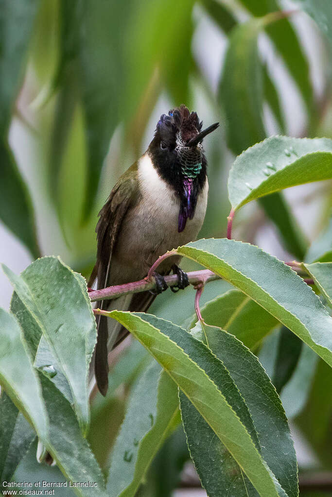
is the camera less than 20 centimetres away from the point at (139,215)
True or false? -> False.
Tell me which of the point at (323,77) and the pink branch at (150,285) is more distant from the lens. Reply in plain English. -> Of the point at (323,77) and the pink branch at (150,285), the one farther from the camera is the point at (323,77).
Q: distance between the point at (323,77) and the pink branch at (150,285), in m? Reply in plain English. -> The real-world distance between the point at (323,77) and the pink branch at (150,285) is approximately 0.243 metres.
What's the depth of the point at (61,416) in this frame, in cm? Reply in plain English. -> The range from the camera to the point at (61,416) is 30.3 centimetres.
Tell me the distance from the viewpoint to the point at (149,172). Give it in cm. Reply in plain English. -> Along the camera's viewing axis, the point at (149,172) is 48.4 centimetres out.
